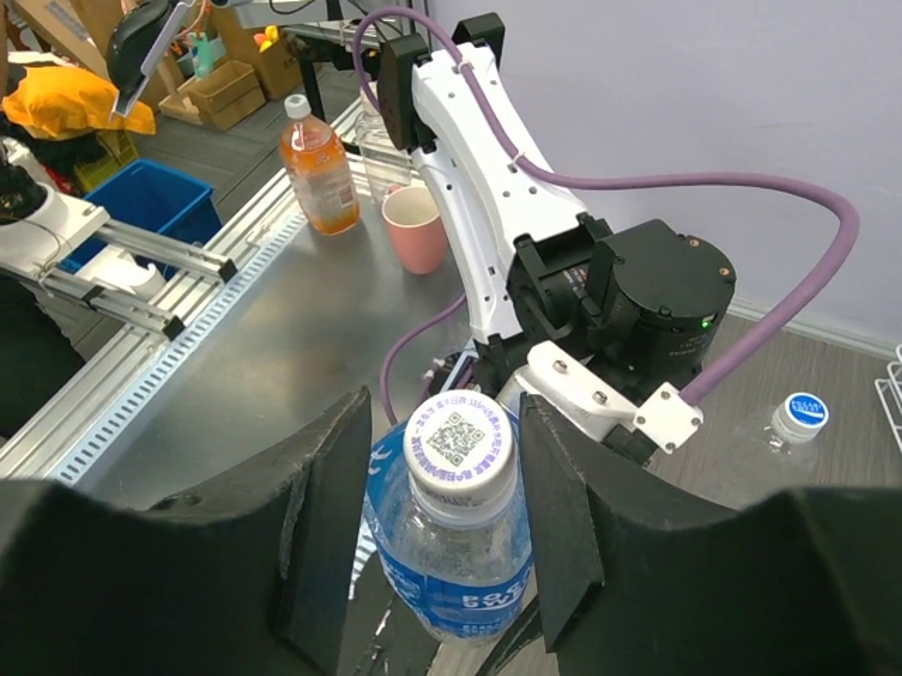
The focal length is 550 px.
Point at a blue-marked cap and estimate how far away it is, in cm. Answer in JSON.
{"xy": [805, 410], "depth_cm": 40.0}
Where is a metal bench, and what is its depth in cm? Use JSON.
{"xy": [254, 338], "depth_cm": 75.6}
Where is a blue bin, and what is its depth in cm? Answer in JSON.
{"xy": [148, 211], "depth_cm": 168.8}
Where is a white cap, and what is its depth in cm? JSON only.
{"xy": [460, 441], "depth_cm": 14.1}
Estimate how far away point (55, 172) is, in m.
2.097
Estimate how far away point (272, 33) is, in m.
2.493
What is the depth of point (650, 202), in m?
0.728
